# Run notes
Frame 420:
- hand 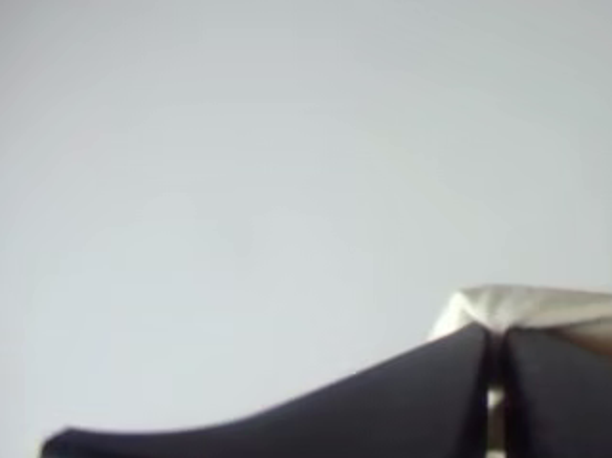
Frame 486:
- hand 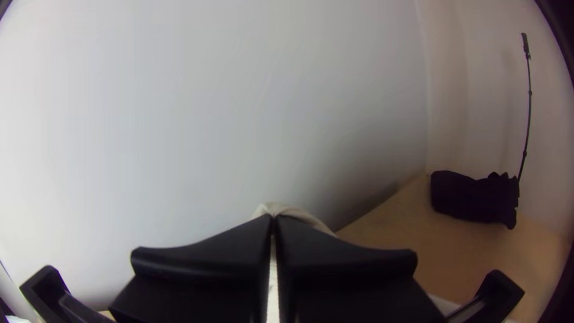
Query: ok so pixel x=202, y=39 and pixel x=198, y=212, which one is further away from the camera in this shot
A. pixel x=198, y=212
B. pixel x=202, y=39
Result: A
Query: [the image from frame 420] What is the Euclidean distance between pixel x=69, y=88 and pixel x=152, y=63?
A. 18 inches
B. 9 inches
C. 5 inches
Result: C
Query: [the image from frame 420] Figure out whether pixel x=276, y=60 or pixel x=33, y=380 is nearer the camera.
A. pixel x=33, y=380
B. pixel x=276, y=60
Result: B
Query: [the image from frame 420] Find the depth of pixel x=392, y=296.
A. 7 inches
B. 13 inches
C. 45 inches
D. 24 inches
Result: D
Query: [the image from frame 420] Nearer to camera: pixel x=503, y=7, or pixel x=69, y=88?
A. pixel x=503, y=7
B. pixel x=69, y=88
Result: A
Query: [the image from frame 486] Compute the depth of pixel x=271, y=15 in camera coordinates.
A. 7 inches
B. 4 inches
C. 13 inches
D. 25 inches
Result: C
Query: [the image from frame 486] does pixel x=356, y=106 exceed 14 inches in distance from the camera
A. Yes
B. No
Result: A
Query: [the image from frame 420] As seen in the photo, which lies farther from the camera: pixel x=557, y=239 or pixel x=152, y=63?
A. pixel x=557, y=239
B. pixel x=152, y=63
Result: B
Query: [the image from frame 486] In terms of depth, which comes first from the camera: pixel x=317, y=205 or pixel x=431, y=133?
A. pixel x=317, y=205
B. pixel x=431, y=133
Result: A
